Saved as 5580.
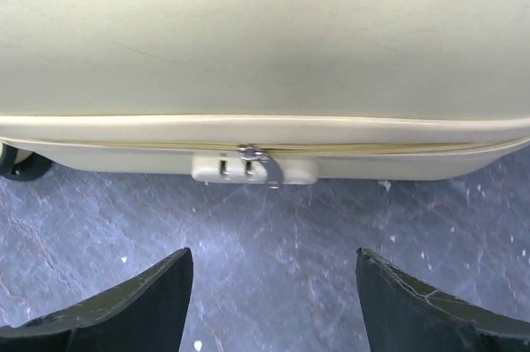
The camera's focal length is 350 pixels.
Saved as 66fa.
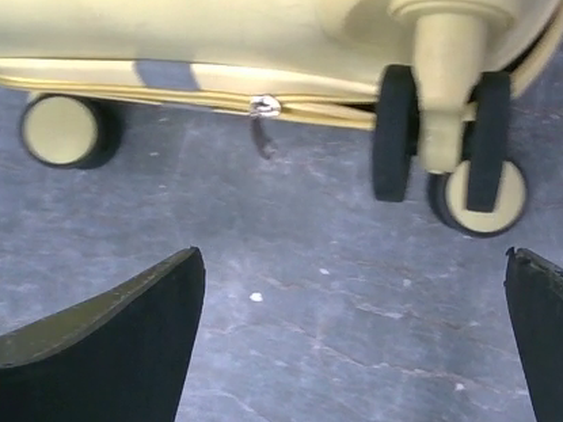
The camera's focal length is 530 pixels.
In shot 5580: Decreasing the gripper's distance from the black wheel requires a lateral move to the left.
